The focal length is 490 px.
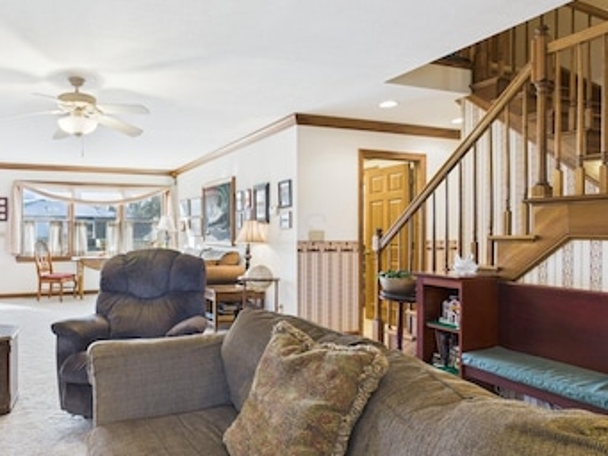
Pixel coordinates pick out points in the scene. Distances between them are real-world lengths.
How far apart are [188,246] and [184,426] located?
6.56 m

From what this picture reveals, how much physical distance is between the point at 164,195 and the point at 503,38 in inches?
247

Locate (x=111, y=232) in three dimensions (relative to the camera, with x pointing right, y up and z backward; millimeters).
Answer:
(-3693, -87, -8777)

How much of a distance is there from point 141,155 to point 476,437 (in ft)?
23.3

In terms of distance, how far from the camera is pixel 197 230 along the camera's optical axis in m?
7.89

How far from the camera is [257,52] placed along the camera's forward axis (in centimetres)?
339

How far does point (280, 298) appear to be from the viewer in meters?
5.43

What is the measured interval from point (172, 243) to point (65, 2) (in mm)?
6800

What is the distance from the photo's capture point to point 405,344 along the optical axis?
4.63 meters

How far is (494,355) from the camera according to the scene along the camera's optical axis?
9.86ft

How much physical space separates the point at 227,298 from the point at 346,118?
7.59 ft

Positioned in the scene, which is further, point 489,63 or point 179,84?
point 489,63

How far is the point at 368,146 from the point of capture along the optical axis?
5.66 metres

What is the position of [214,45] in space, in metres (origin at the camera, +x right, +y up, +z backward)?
(-0.62, 1.22, -3.21)

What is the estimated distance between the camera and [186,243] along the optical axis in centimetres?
827

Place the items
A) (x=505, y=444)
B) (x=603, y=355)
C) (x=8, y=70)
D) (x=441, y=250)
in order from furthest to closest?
1. (x=441, y=250)
2. (x=8, y=70)
3. (x=603, y=355)
4. (x=505, y=444)

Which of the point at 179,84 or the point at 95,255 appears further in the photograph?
the point at 95,255

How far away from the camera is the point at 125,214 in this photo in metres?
8.90

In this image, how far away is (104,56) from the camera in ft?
10.5

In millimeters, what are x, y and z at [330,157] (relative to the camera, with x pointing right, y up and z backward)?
(224, 755, -5417)

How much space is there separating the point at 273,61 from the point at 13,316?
507 centimetres

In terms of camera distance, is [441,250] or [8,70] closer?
[8,70]

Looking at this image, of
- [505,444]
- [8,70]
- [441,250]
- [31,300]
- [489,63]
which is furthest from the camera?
[31,300]
